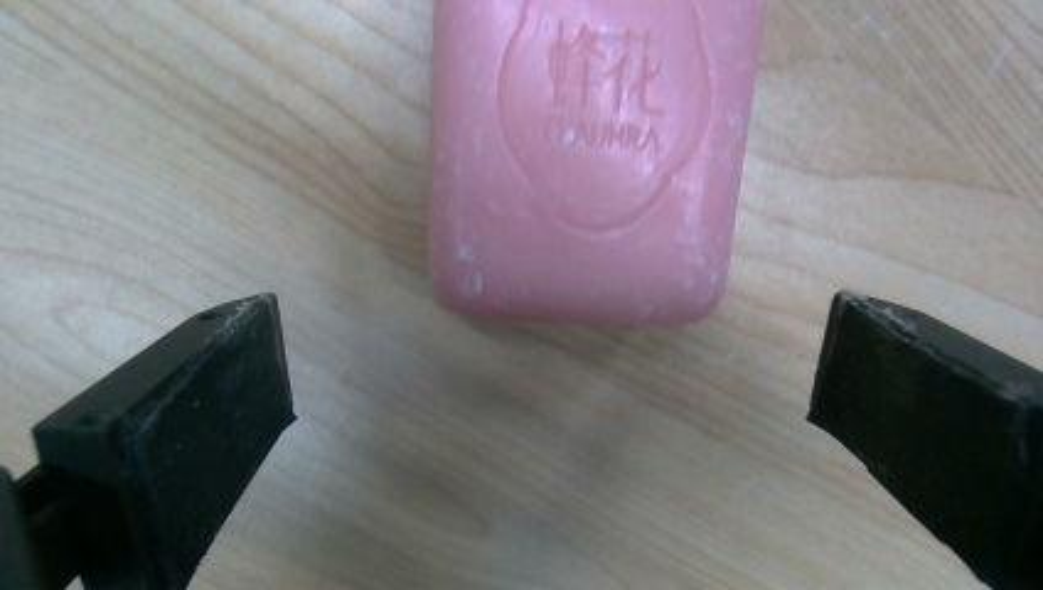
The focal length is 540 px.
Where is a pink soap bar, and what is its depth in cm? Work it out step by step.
Pixel: (596, 158)
Edges: (432, 158), (742, 163)
Size in the image = √((742 - 432)² + (163 - 158)²) = 310 px
Actual size ≈ 4.9 cm
Depth = focal length × actual size / size in the image = 540 × 4.9 / 310 = 8.5 cm
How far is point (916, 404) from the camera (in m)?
0.07
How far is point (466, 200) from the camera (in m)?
0.08
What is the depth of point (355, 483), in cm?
12.1
